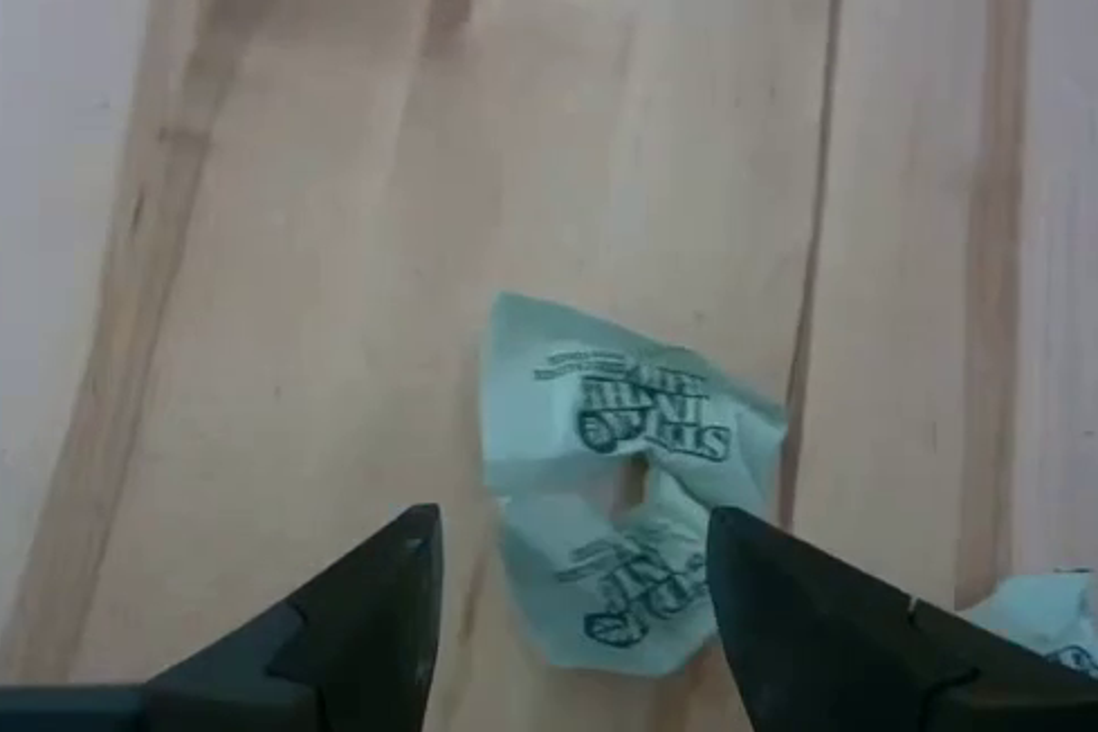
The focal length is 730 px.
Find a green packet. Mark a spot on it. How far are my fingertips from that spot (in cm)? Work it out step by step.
Where the fingertips would meet: at (579, 537), depth: about 11.0 cm
Green packet: at (602, 400), depth: about 12.4 cm
Forward = object depth - fingertip depth = 12.4 - 11.0 = 1.4 cm
Right of the fingertips: about 0.5 cm
Down from the fingertips: about -2.1 cm
Straight-line distance = sqrt(forward^2 + right^2 + down^2) = sqrt(1.4^2 + 0.5^2 + (-2.1)^2) = 2.6 cm
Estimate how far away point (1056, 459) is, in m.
0.142
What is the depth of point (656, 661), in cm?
11.9
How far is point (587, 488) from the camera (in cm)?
11.9
